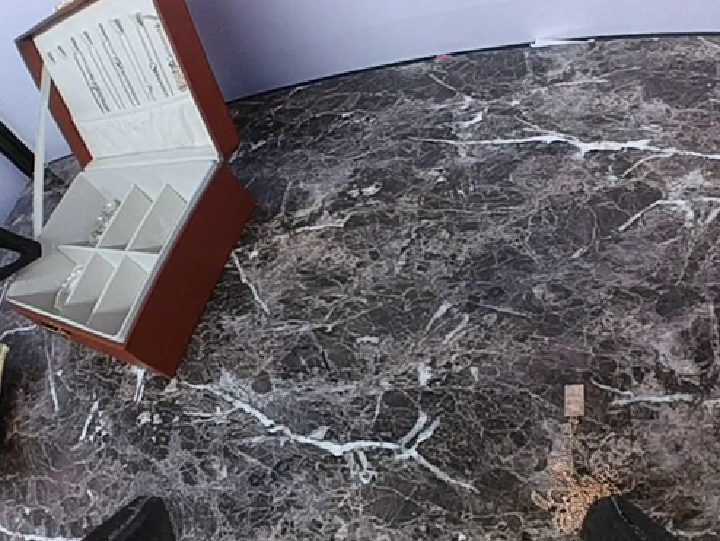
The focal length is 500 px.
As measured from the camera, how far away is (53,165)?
700mm

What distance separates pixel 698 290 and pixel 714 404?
0.237 ft

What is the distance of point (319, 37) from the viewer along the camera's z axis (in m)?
0.498

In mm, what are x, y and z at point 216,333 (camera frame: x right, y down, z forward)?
(-112, 48, 376)

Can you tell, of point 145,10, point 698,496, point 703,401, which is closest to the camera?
point 698,496

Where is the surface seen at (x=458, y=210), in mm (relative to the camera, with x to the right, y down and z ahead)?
(71, -43, 355)

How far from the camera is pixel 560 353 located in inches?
10.70

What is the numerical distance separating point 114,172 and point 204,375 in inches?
10.23

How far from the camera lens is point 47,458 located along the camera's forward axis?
374 mm

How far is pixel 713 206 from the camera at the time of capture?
10.97 inches

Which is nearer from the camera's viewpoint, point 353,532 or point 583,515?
point 583,515

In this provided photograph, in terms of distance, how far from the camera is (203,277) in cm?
38.9

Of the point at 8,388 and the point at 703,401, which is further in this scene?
the point at 8,388

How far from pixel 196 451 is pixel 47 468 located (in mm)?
180

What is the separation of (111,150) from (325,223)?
0.880 ft

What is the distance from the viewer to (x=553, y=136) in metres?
0.360

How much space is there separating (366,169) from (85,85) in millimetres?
299

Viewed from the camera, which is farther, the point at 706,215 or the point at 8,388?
the point at 8,388

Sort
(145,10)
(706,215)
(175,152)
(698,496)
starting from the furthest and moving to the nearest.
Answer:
1. (175,152)
2. (145,10)
3. (706,215)
4. (698,496)

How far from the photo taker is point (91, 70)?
0.408m

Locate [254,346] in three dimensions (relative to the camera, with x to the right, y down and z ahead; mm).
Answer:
(-77, 55, 356)

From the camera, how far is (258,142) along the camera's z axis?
0.493 metres

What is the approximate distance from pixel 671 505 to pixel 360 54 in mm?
498
